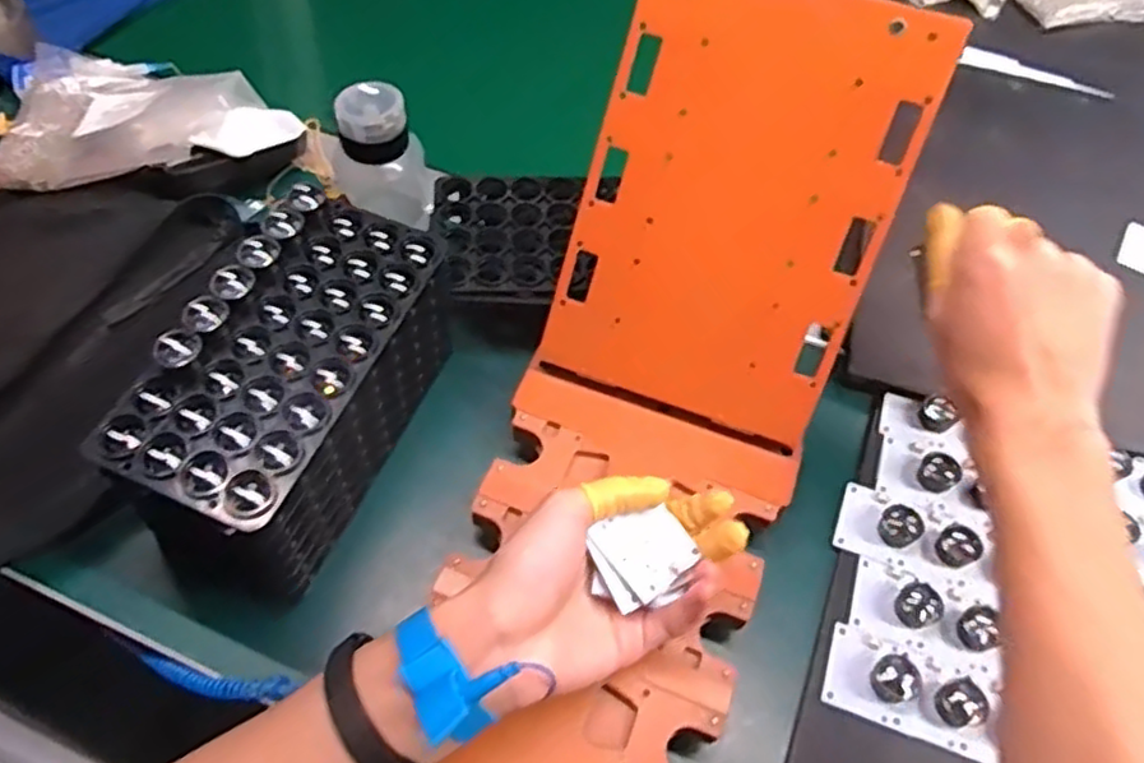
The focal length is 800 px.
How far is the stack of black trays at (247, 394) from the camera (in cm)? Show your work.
Edges: (399, 223), (177, 572)
Real size ≈ 23.5 cm
Size in pixels = √((399 - 177)² + (572 - 223)²) = 414 px
Distance = focal length × real size / size in pixels = 800 × 23.5 / 414 = 45.4 cm
